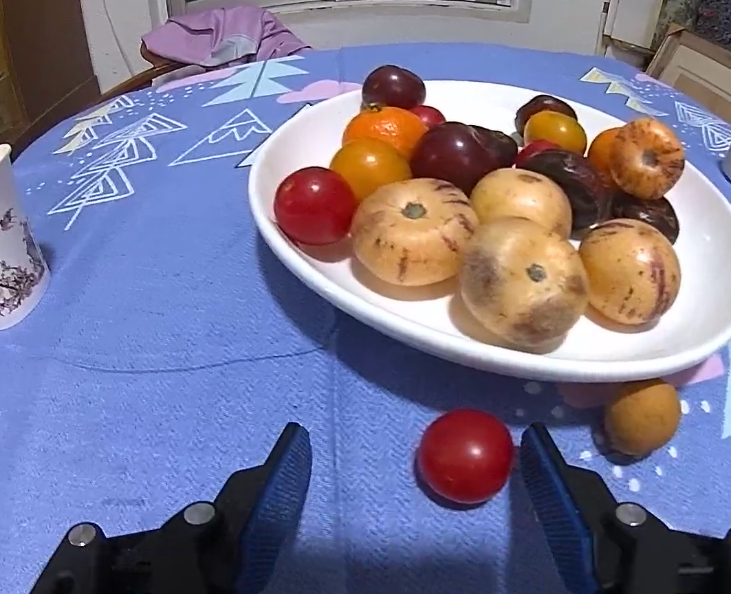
pixel (478,73) depth value (meters) ... 0.392
the purple garment at (221,34) depth value (meters) ... 0.822
the blue patterned cloth at (159,313) depth value (meters) ... 0.174
pixel (161,271) depth value (meters) ... 0.195
pixel (368,522) depth value (meters) ... 0.112
pixel (262,430) depth value (meters) ... 0.134
